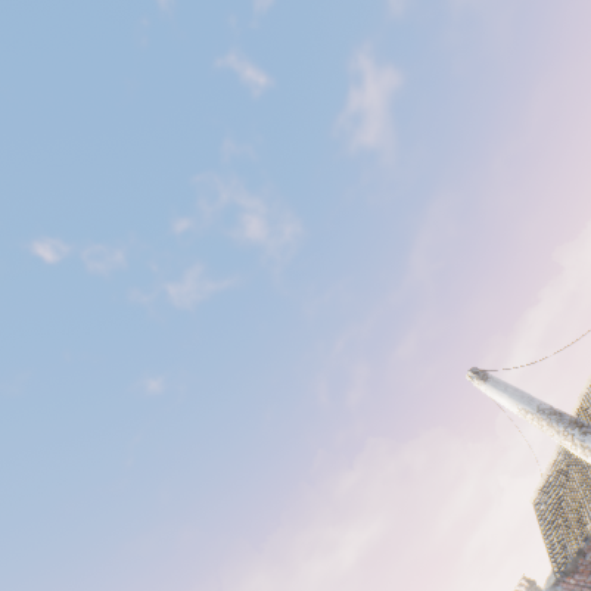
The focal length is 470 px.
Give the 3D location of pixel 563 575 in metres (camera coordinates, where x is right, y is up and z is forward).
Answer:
(6.91, -7.26, 11.82)

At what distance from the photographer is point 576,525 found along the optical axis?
18338 mm

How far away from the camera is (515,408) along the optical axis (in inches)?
697

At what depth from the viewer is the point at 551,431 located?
16711 mm

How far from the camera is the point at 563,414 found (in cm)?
1675

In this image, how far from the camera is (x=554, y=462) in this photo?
21.1m

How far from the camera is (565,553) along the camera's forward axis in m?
18.9

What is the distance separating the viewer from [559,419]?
54.6ft

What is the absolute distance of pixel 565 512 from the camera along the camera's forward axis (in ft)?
63.6

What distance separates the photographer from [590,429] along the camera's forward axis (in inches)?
634

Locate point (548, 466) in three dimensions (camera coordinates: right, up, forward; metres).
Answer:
(11.75, -8.02, 21.50)
